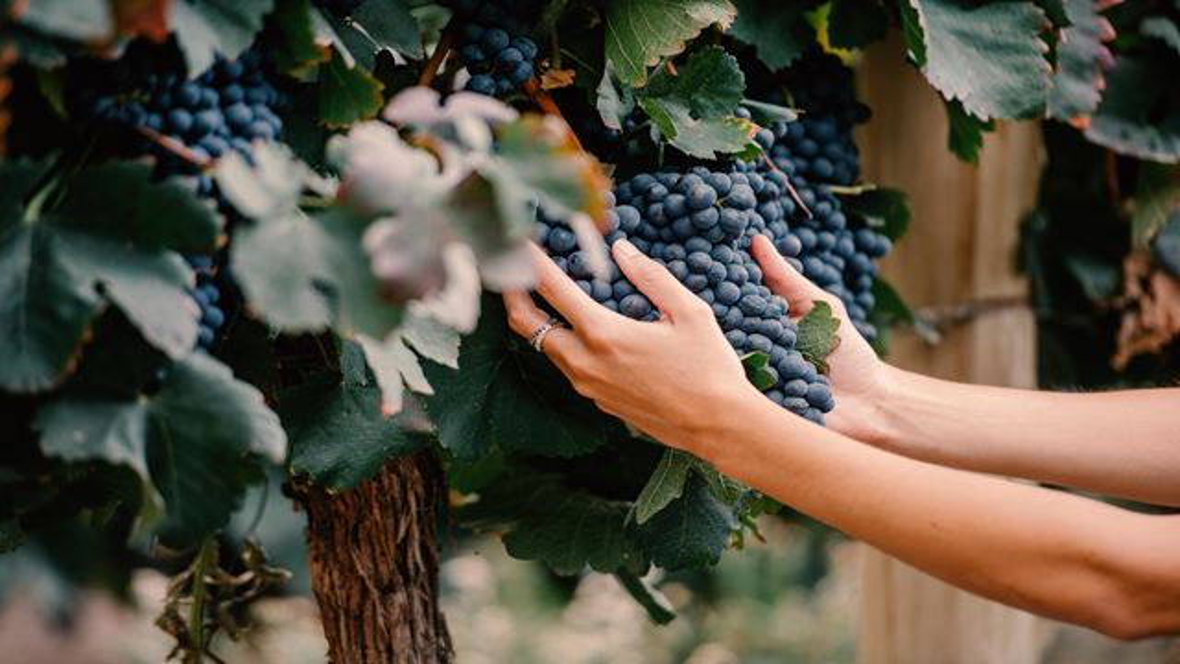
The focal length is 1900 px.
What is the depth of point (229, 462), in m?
1.13
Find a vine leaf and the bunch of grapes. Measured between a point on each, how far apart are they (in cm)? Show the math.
Vine leaf: at (176, 441), depth ~ 112.3 cm
Bunch of grapes: at (190, 128), depth ~ 114.3 cm
Offset across the image ~ 18.8 cm
Depth offset = 114.3 - 112.3 = 2.0 cm
Total distance = sqrt(offset across the image**2 + depth offset**2) = sqrt(18.8**2 + 2.0**2) = 18.9 cm
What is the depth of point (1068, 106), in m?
1.66
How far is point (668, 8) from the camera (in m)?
1.31
